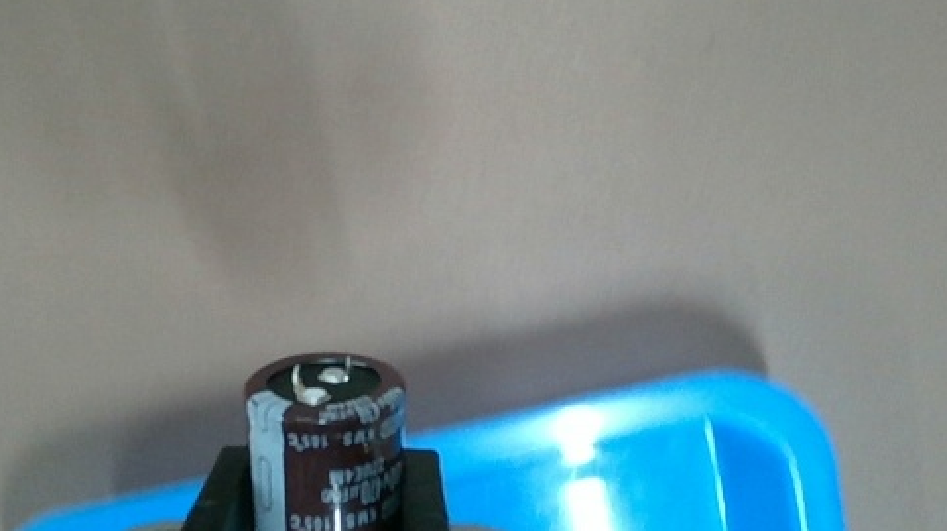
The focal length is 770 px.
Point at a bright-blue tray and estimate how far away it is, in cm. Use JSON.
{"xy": [694, 478], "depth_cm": 25.4}
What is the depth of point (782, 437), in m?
0.22
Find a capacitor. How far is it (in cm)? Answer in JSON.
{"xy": [325, 412], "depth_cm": 13.1}
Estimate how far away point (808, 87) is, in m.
0.23
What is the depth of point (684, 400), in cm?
21.2
